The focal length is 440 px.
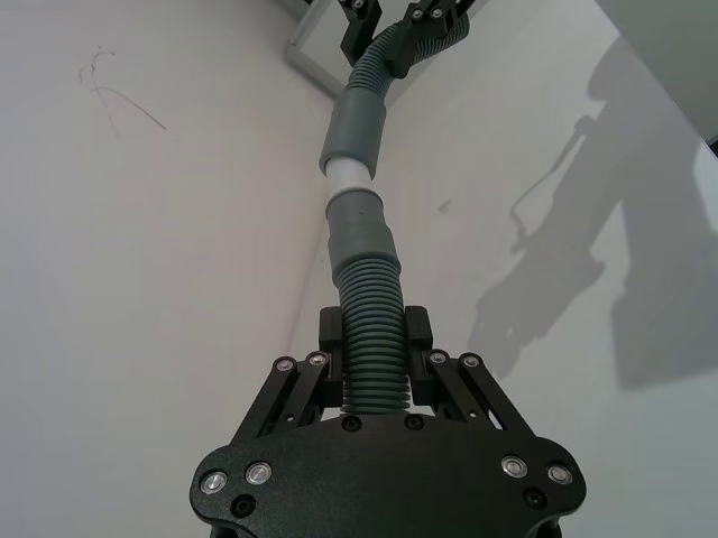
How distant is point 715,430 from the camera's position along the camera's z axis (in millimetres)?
168

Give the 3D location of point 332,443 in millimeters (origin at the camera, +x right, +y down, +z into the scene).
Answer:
(-6, 38, 98)

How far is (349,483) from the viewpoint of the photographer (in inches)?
3.50

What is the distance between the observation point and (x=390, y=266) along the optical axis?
6.45 inches

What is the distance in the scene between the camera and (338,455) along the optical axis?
0.095 metres

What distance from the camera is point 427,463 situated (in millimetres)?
92

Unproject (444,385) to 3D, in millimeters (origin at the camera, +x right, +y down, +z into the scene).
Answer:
(26, 34, 131)

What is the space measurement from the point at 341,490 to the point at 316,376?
0.157 feet

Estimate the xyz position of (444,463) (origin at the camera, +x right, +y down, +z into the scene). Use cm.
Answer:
(1.8, 4.0, 9.2)

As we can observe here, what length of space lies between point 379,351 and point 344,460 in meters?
0.055

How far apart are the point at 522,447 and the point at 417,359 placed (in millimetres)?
49

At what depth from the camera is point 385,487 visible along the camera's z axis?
8.7cm

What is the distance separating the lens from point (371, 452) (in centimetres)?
9.5

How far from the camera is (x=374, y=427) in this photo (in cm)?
10.1

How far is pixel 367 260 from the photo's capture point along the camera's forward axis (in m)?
0.162
